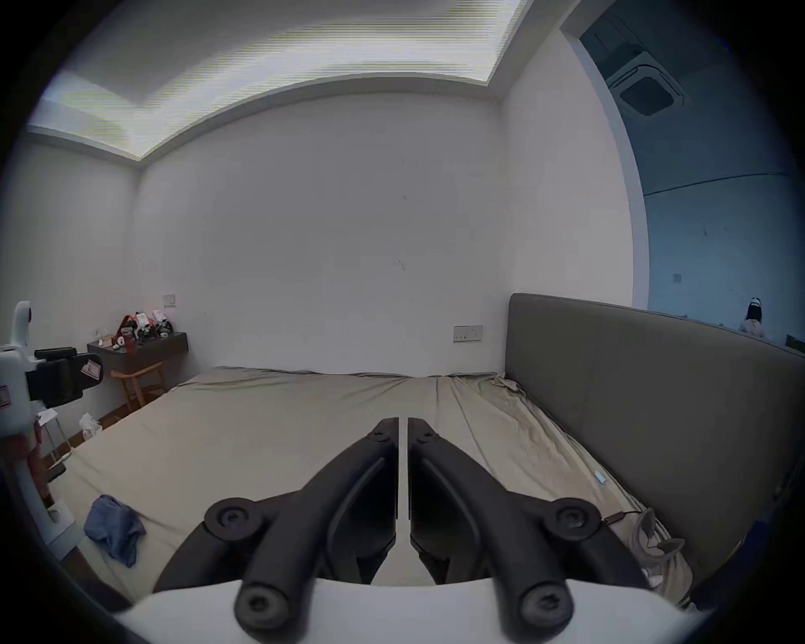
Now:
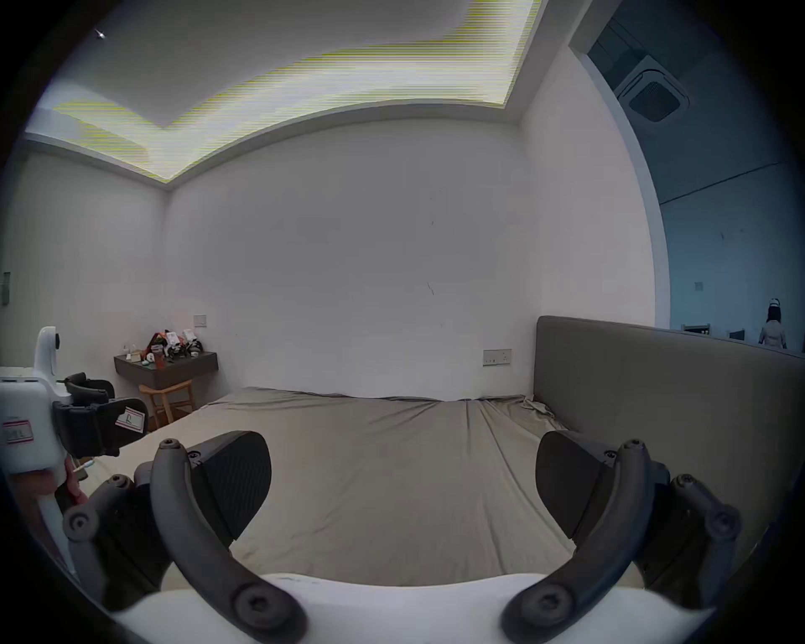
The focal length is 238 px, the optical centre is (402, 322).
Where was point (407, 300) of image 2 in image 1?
[376, 274]
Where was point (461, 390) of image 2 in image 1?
[431, 366]
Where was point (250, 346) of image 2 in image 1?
[218, 324]
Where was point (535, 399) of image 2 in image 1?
[506, 376]
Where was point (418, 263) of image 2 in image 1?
[388, 236]
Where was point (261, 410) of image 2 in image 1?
[230, 389]
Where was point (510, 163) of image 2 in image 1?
[489, 140]
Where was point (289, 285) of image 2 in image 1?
[257, 260]
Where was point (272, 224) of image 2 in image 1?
[241, 198]
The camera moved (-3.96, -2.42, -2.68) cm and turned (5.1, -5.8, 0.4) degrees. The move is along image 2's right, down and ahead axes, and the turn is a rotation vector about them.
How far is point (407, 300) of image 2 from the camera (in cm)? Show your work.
Match in image 1: (376, 274)
Lens distortion: small
Without the rotation = (376, 274) rotated by (-5.1, 5.8, -0.4) degrees = (400, 296)
Parallax in x = 400 - 407 = -7 px, too small to triangulate
Estimated depth: about 135.8 cm
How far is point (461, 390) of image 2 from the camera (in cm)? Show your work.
Match in image 1: (431, 366)
Lens distortion: small
Without the rotation = (431, 366) rotated by (-5.1, 5.8, -0.4) degrees = (457, 389)
Parallax in x = 457 - 461 = -4 px, too small to triangulate
Estimated depth: about 136.5 cm
